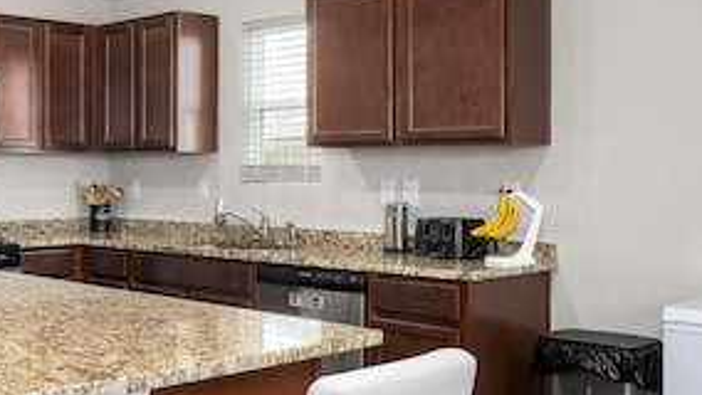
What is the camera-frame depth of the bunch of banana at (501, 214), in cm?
407.0
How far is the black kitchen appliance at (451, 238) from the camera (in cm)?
426.2
